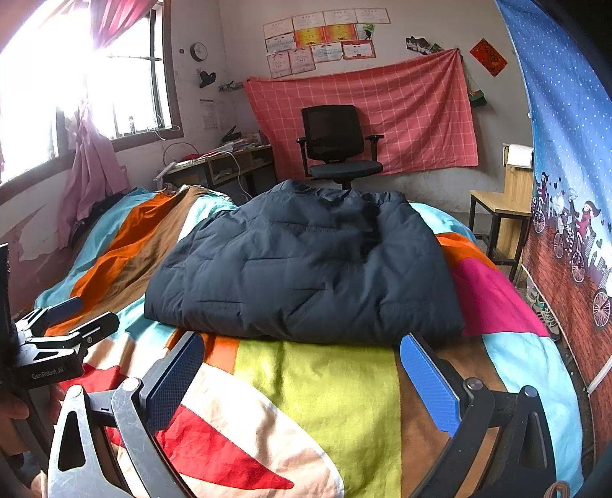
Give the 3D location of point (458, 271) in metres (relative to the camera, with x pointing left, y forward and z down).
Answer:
(-0.283, 0.362, 0.009)

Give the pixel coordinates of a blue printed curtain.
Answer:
(574, 192)

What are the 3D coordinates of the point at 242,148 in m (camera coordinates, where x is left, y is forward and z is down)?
(0.451, 1.564, -0.887)

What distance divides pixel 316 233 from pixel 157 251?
24.38 inches

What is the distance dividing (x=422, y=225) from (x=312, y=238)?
16.4cm

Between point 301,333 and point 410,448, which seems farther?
point 301,333

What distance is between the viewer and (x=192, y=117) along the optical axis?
1.354 m

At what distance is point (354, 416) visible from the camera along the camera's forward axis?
0.654 feet

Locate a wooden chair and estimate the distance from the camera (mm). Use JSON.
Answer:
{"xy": [501, 215], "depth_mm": 739}

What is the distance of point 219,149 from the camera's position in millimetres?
1433

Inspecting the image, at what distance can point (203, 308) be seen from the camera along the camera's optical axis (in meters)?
0.316

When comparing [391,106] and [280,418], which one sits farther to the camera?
[391,106]

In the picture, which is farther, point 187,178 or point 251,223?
point 187,178

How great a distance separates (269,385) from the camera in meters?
0.250

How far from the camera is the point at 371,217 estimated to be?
362 millimetres

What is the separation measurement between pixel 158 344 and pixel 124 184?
99.0 cm

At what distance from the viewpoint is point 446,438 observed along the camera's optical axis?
156mm

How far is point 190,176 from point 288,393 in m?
1.201

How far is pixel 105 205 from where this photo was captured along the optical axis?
29.14 inches
